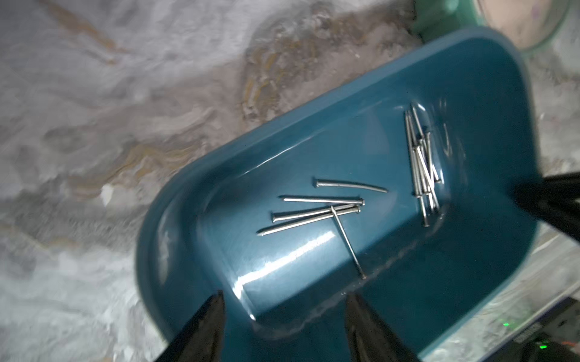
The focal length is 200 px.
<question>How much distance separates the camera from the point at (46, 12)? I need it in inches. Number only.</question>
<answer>4.6</answer>
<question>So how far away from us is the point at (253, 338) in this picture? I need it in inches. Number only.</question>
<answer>6.4</answer>
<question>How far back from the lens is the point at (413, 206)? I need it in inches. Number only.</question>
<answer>7.6</answer>
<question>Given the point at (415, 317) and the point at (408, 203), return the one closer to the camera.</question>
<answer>point at (415, 317)</answer>
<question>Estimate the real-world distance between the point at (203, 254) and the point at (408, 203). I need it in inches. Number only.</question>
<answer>7.2</answer>
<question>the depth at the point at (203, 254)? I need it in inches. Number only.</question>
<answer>5.9</answer>
